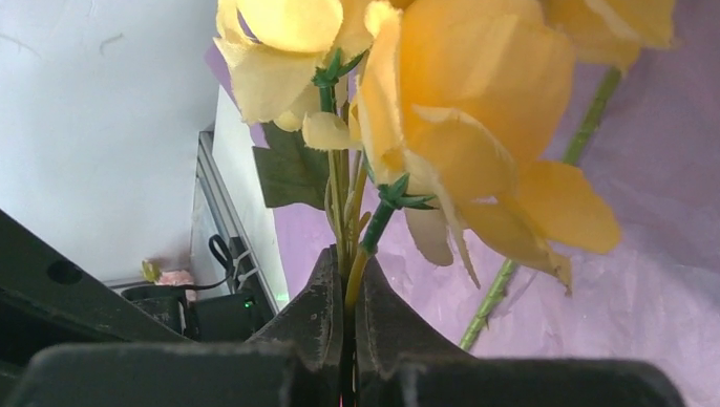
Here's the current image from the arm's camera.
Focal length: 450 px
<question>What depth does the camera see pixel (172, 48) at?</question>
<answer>Approximately 56.1 centimeters</answer>
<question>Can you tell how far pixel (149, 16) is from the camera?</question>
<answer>Approximately 52.6 centimeters</answer>
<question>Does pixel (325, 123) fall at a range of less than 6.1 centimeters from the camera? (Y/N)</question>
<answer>N</answer>
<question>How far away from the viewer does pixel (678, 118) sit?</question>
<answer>Approximately 12.9 centimeters</answer>
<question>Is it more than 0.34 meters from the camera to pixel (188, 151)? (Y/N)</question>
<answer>Y</answer>
